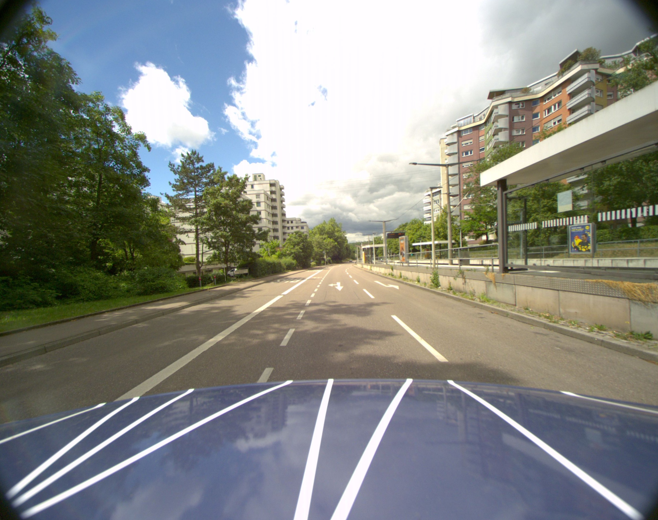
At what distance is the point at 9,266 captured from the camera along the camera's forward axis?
419 inches

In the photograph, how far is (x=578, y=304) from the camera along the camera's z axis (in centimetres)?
457

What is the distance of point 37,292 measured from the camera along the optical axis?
10715mm

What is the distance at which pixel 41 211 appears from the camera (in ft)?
31.4

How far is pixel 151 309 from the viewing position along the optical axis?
8688mm

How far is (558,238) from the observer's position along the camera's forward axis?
30.4m

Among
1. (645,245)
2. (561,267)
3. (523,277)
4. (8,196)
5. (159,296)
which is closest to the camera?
(523,277)

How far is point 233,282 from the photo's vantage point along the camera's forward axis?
800 inches

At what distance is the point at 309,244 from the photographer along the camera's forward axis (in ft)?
146

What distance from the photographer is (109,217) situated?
15.0m

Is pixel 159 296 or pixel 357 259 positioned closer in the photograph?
pixel 159 296

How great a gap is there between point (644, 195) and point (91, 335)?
38295mm

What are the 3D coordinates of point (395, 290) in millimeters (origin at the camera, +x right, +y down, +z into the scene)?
(3474, 1597, 12042)

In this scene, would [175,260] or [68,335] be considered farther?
[175,260]

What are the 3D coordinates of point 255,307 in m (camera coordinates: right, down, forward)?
(-2.83, 1.84, 9.03)

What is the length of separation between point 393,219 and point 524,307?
45.8m

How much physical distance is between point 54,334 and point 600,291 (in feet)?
39.1

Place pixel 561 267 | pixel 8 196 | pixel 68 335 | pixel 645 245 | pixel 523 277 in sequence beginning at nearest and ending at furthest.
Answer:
1. pixel 68 335
2. pixel 523 277
3. pixel 8 196
4. pixel 561 267
5. pixel 645 245

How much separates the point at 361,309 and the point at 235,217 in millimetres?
14330

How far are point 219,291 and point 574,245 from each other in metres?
22.8

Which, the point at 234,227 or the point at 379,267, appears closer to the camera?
the point at 234,227

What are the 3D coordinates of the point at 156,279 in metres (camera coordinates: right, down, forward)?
(-10.27, 1.17, 14.00)

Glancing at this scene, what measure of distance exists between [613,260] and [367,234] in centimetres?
6855
